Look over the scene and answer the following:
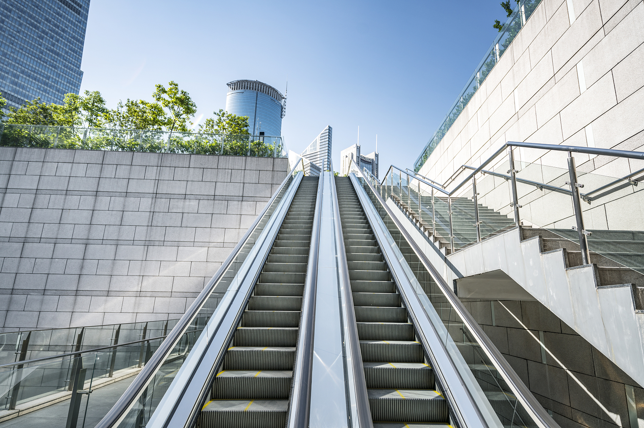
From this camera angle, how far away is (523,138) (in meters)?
7.36

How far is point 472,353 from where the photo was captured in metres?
2.85

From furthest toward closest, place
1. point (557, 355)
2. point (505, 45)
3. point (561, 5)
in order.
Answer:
point (505, 45), point (561, 5), point (557, 355)

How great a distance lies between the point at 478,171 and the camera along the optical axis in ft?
15.9

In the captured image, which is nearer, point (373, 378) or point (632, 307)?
point (632, 307)

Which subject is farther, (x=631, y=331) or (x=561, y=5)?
(x=561, y=5)

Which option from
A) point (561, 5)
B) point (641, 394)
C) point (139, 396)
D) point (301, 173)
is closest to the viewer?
point (139, 396)

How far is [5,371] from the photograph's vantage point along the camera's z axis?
407cm

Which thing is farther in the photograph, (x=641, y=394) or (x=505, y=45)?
(x=505, y=45)

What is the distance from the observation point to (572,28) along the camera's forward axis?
607cm

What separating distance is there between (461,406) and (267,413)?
62.7 inches

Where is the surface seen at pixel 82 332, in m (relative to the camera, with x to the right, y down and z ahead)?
(-5.23, 2.59, 7.40)

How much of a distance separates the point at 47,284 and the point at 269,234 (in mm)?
7272

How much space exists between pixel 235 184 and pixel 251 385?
7.77 m

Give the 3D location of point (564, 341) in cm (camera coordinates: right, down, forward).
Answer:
(362, 191, 506)

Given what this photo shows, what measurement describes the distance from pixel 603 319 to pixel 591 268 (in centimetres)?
38

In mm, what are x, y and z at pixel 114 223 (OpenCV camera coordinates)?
(-5967, 272, 9742)

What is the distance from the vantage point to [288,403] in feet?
9.70

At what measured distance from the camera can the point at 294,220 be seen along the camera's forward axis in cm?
820

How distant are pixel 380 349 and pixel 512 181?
245 cm

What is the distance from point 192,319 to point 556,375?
5.44m

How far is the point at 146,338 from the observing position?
26.2 feet

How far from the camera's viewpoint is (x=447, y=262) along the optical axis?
5.52m
